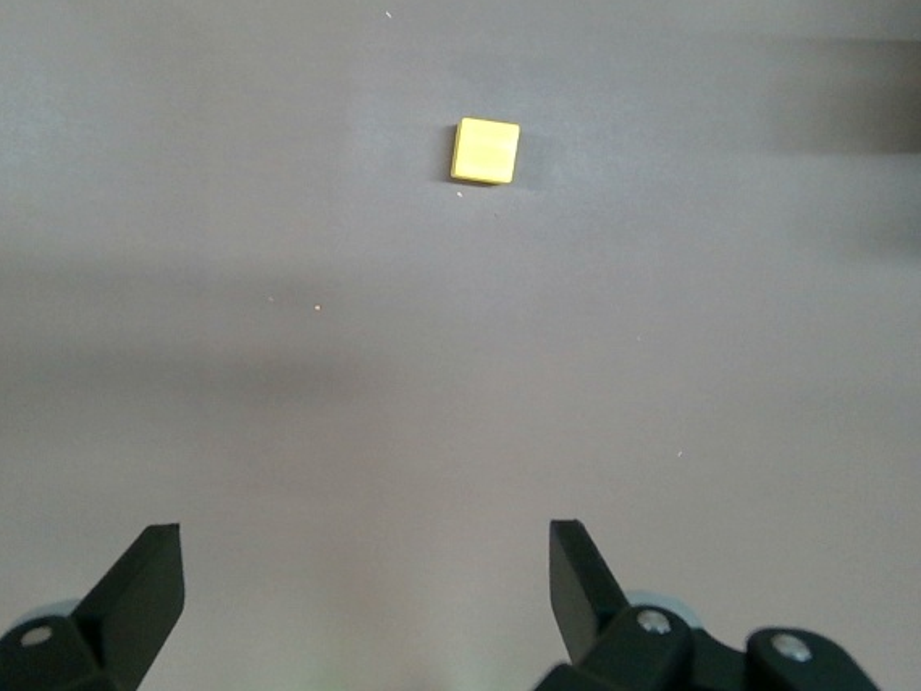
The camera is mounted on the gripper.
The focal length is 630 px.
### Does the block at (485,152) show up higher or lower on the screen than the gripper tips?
Higher

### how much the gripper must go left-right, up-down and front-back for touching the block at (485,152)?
Right by 8.1 centimetres, then up by 14.7 centimetres, then forward by 39.1 centimetres

